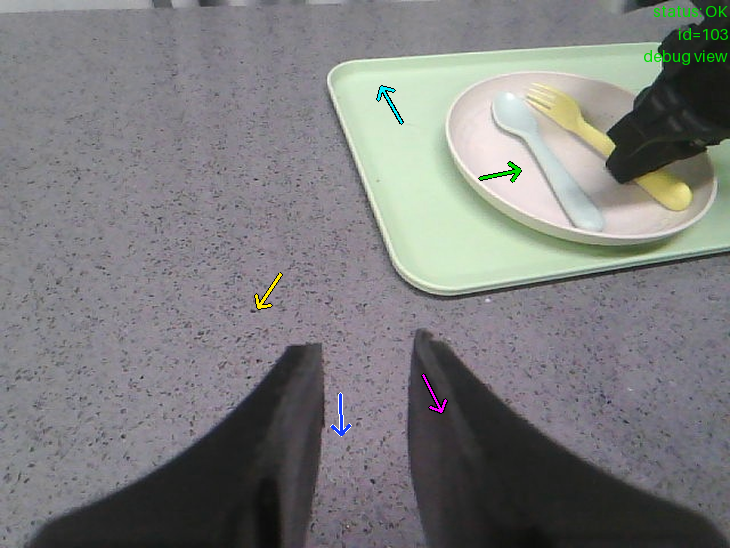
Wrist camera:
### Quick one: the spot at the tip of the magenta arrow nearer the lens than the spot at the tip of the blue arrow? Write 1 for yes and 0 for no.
1

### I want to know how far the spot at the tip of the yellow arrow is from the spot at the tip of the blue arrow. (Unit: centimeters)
9.2

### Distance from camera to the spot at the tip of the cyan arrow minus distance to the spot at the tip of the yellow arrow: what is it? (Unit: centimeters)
16.6

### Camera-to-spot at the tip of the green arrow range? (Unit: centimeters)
42.8

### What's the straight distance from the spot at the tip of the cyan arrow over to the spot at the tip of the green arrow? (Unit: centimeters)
15.2

